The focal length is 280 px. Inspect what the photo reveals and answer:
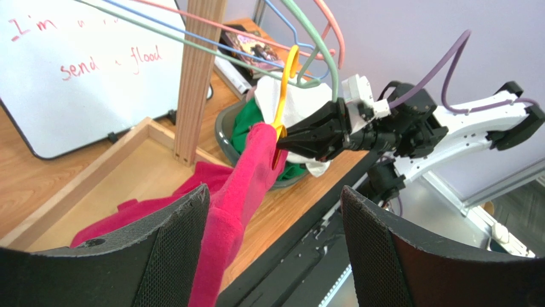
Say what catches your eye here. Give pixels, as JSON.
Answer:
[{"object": "shirt", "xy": [246, 172]}]

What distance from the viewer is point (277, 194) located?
69.0cm

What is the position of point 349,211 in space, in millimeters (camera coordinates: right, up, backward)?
(35, -26, -132)

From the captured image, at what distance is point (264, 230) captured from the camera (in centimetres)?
62.7

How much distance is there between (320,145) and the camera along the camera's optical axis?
0.432m

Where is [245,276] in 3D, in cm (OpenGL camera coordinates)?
(-6.3, -24.4, -56.0)

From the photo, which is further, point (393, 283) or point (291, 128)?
point (291, 128)

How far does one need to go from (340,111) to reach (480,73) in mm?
563

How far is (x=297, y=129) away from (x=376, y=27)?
0.592 meters

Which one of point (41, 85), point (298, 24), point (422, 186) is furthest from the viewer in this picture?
point (298, 24)

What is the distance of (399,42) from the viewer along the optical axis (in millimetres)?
808

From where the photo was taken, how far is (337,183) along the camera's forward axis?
77.3cm

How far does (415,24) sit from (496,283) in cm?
88.1

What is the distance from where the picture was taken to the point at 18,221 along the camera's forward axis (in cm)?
48.7

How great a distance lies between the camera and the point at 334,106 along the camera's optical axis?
1.318 feet

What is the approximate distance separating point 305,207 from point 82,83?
1.865 ft

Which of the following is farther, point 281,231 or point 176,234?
point 281,231

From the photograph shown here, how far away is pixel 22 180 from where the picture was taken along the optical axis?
525 millimetres
